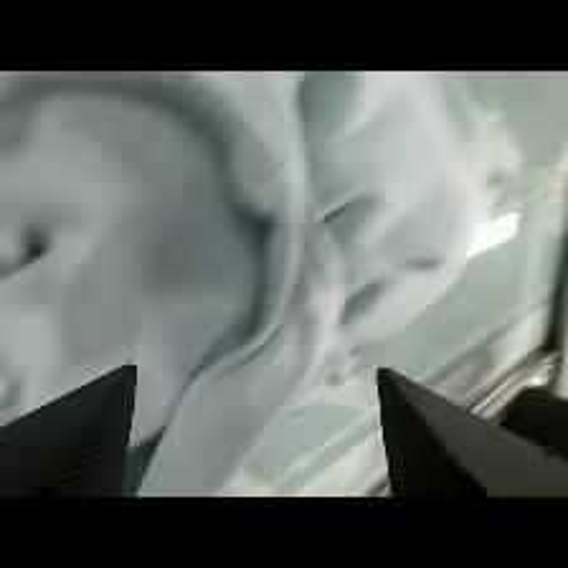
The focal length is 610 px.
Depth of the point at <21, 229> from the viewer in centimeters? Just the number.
22.0

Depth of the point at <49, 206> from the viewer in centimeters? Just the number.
22.6

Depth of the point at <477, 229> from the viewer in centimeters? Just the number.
49.4

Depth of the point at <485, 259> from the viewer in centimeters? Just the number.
51.8

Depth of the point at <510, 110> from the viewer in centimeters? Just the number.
49.4

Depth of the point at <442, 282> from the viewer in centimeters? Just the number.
46.9

